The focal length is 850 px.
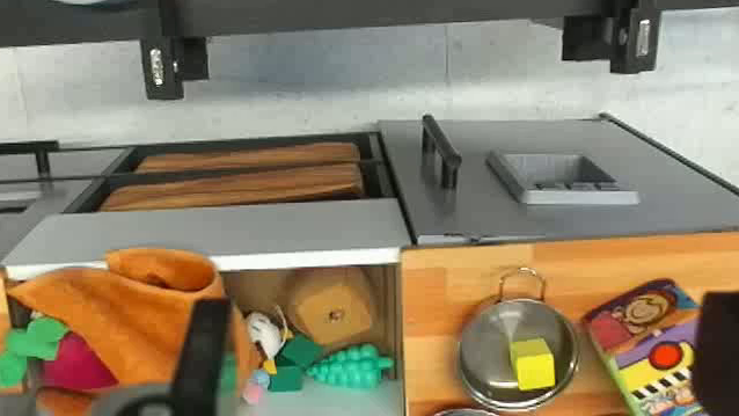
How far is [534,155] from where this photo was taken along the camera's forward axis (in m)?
1.008

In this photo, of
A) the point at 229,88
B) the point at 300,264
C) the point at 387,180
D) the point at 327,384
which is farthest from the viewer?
the point at 229,88

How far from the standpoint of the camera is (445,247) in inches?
27.58

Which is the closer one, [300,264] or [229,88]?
[300,264]

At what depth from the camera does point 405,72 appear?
1272mm

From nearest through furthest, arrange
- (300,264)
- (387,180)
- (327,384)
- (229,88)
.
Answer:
(300,264), (327,384), (387,180), (229,88)

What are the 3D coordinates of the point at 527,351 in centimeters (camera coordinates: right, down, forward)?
(13.0, 11.9, 70.3)

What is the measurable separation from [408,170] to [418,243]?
0.913 ft

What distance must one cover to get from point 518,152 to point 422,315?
0.428 m

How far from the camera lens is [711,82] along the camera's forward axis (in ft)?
4.215

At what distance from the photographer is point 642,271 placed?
70.3 cm

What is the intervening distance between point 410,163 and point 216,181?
23.5 cm

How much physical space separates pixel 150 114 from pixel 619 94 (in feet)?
2.297

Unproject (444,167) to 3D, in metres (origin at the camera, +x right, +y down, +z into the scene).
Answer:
(0.079, -0.043, 0.909)

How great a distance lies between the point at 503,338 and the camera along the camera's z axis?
0.708m

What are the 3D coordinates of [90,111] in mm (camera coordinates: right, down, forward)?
(-416, -143, 1256)

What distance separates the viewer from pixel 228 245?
2.438 ft

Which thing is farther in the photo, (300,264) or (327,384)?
(327,384)

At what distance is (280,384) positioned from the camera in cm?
81.7

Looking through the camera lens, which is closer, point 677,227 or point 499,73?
point 677,227

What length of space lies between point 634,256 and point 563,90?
62.9 cm

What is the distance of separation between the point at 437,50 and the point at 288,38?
21.8 centimetres

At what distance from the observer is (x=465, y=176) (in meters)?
0.951
